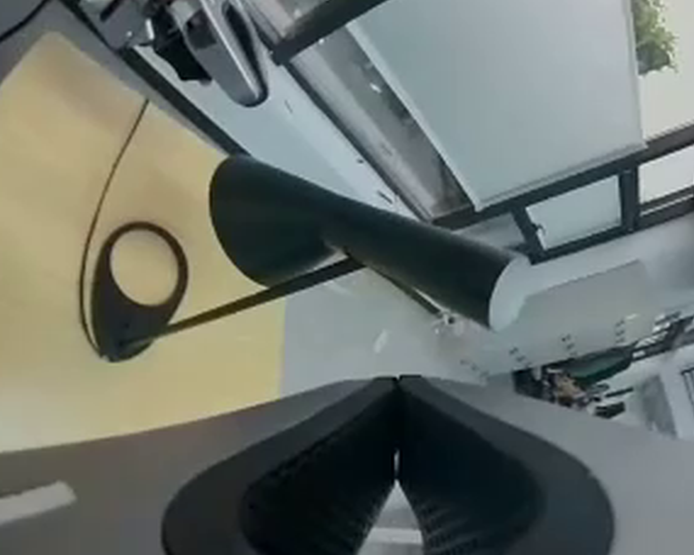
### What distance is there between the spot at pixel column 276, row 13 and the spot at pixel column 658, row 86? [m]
Straight-line distance, the spot at pixel column 276, row 13 to the spot at pixel column 658, row 86: 2.116 meters.

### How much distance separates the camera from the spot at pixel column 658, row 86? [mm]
The camera is separated from the spot at pixel column 658, row 86 by 1440 millimeters.

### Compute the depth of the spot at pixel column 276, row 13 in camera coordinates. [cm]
In this image, the depth of the spot at pixel column 276, row 13 is roughly 139.7 centimeters.

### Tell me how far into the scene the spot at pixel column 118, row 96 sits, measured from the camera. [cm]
The spot at pixel column 118, row 96 lies at roughly 52.6 centimeters from the camera.

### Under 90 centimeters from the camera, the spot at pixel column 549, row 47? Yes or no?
No

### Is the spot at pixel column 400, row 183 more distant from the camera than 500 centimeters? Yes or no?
No

